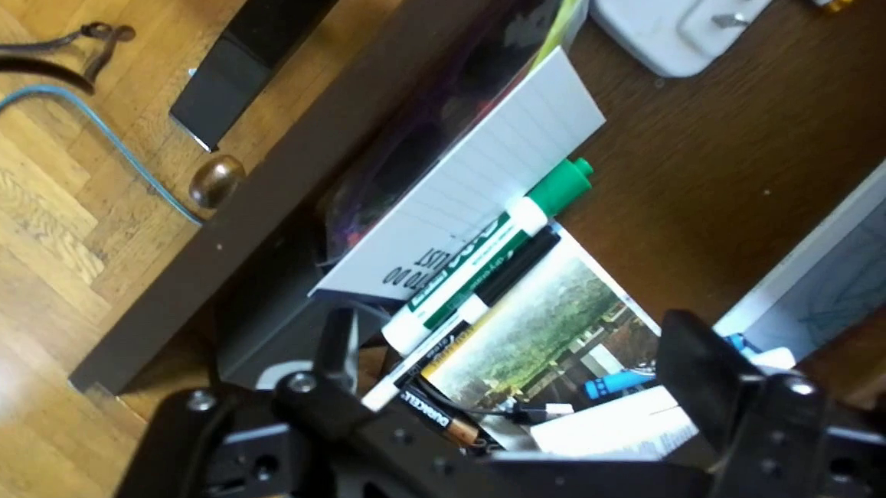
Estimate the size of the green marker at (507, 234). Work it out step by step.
Real size ≈ 12.0 cm
Edges: (389, 343), (587, 162)
Apparent size = √((587 − 389)² + (343 − 162)²) = 268 px
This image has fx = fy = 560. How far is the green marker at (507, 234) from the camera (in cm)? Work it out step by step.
Distance from the camera = focal length × real size ÷ apparent size = 560 × 12.0 ÷ 268 = 25.1 cm
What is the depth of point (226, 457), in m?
0.102
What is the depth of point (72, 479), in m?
1.051
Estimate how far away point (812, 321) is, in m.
0.262
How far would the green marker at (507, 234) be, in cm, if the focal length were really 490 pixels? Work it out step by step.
Distance from the camera = focal length × real size ÷ apparent size = 490 × 12.0 ÷ 268 = 21.9 cm
